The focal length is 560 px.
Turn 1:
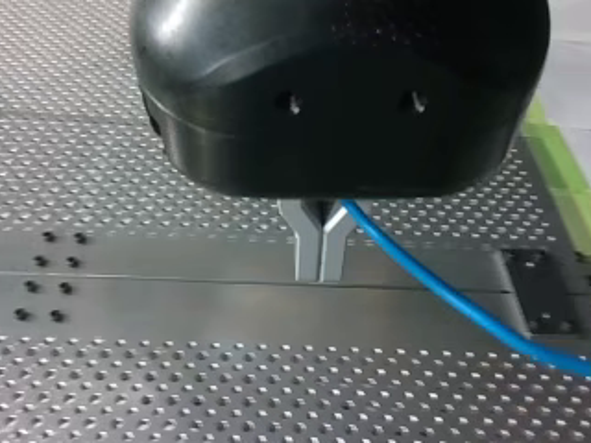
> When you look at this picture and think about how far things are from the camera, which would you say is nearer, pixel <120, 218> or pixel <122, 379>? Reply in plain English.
Of pixel <122, 379> and pixel <120, 218>, the one nearer the lens is pixel <122, 379>.
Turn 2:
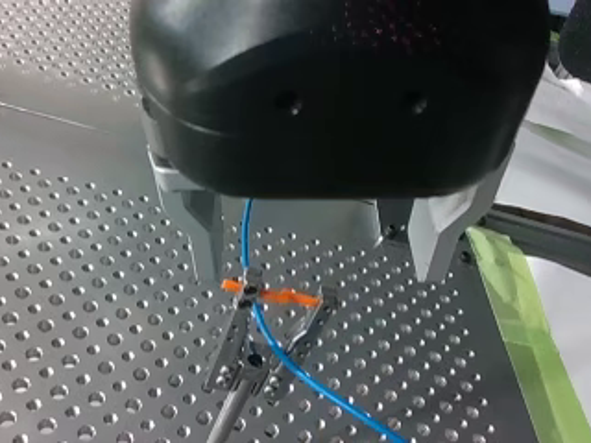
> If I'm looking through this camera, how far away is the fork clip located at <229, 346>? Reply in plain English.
Seen from the camera, the fork clip located at <229, 346> lies at a depth of 20 cm.
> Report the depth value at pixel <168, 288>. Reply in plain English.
The camera sees pixel <168, 288> at a depth of 37 cm.
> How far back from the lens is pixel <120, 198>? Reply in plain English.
The z-distance from the camera to pixel <120, 198> is 42 cm.
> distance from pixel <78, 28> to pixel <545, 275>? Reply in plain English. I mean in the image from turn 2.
Between pixel <78, 28> and pixel <545, 275>, the distance is 51 cm.
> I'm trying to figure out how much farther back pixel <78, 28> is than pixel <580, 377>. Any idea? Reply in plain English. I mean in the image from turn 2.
How much farther pixel <78, 28> is than pixel <580, 377> from the camera: 14 cm.
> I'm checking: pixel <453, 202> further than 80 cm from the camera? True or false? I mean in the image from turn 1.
False
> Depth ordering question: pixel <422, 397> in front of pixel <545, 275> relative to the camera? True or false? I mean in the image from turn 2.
True
